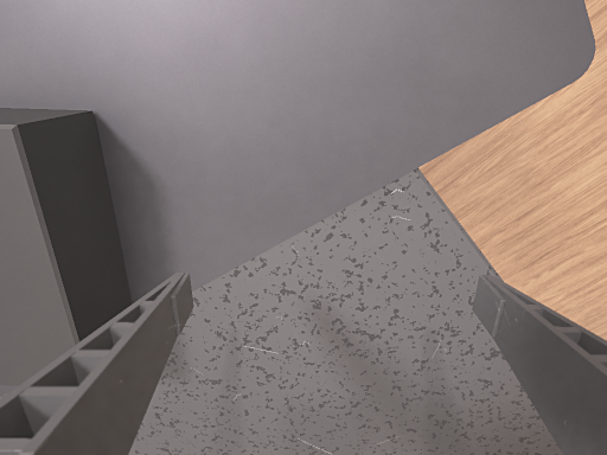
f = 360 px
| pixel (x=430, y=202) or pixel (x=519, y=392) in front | pixel (x=430, y=202) |
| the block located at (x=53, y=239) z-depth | 14.0 centimetres |
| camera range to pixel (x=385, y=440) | 24.4 centimetres |
